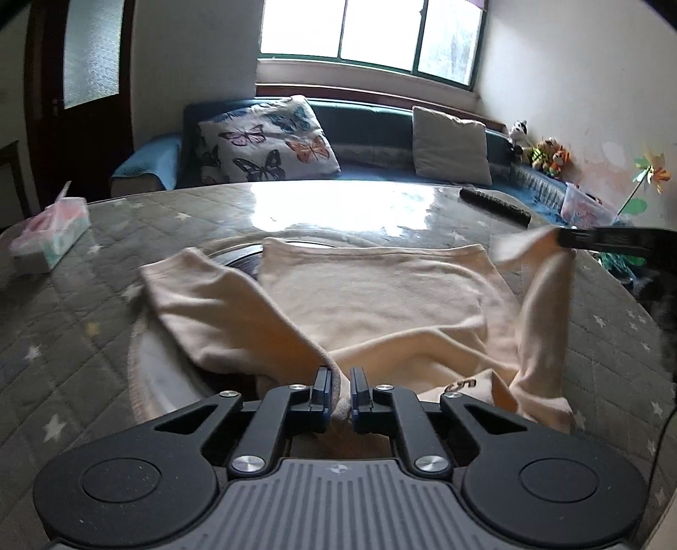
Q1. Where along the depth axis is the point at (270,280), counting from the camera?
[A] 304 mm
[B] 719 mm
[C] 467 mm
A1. [A] 304 mm

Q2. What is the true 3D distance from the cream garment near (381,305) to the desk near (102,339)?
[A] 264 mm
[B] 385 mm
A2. [A] 264 mm

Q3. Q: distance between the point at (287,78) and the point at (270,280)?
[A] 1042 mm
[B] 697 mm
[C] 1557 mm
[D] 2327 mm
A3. [D] 2327 mm

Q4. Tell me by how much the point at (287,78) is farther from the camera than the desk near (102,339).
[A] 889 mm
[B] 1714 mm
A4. [B] 1714 mm

